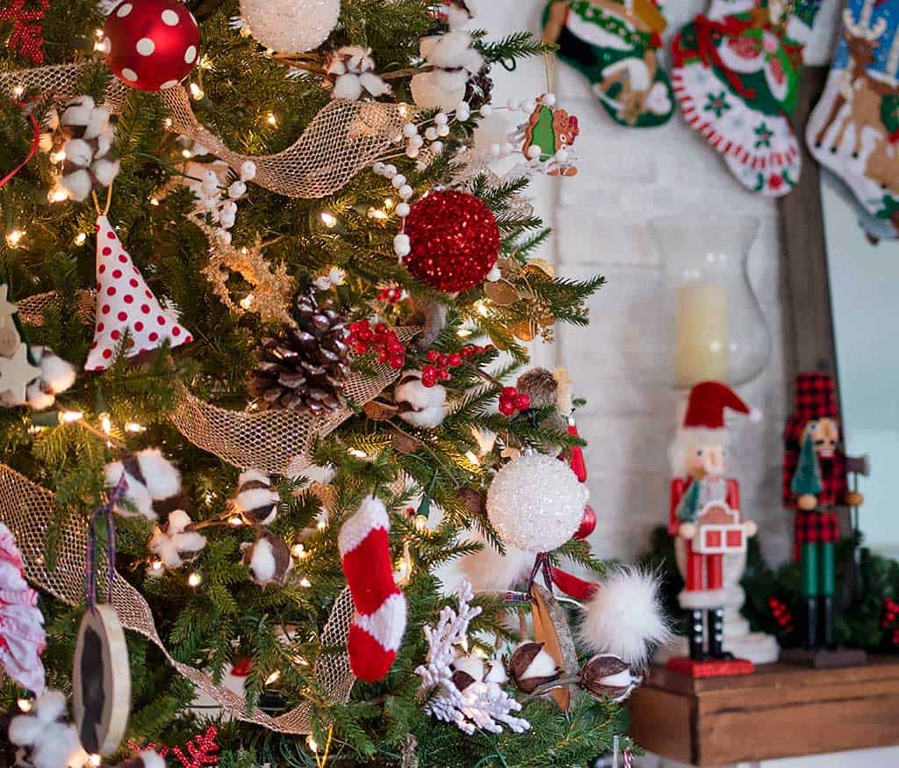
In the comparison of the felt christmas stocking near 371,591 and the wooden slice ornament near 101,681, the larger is the felt christmas stocking.
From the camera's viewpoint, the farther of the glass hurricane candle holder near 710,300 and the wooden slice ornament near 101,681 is the glass hurricane candle holder.
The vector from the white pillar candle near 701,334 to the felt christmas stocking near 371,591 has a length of 4 ft.
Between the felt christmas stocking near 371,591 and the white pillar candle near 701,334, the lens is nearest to the felt christmas stocking.
